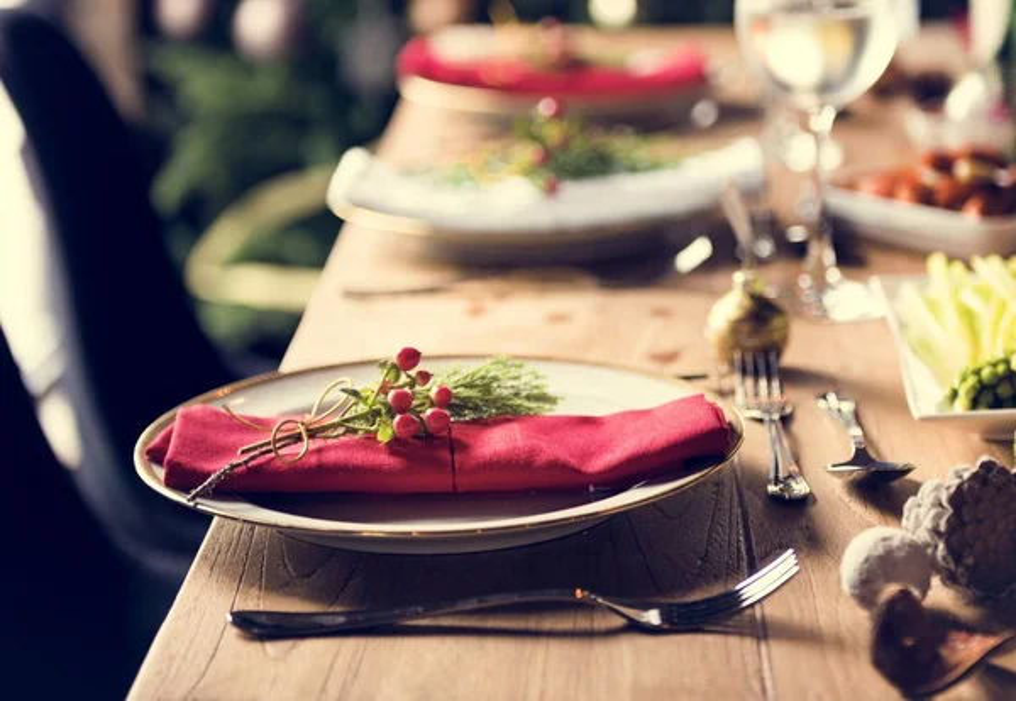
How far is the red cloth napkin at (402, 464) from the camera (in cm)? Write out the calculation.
Edge pixels: (146, 453), (731, 442)
Real size across the view ≈ 33.5 cm
Apparent size = √((731 - 146)² + (453 - 442)²) = 585 px
Focal length ≈ 1400 px
Distance from the camera = focal length × real size / apparent size = 1400 × 33.5 / 585 = 80.2 cm
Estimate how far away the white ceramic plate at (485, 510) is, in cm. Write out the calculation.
Edge pixels: (133, 461), (742, 445)
Real size across the view ≈ 34.6 cm
Apparent size = √((742 - 133)² + (461 - 445)²) = 609 px
Distance from the camera = focal length × real size / apparent size = 1400 × 34.6 / 609 = 79.5 cm
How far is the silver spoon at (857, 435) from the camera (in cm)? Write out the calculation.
Edge pixels: (821, 394), (899, 478)
Real size across the view ≈ 7.2 cm
Apparent size = √((899 - 821)² + (478 - 394)²) = 115 px
Distance from the camera = focal length × real size / apparent size = 1400 × 7.2 / 115 = 87.7 cm
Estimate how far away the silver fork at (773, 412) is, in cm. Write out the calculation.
Edge pixels: (749, 352), (789, 501)
Real size across the view ≈ 11.0 cm
Apparent size = √((789 - 749)² + (501 - 352)²) = 154 px
Distance from the camera = focal length × real size / apparent size = 1400 × 11.0 / 154 = 100.0 cm
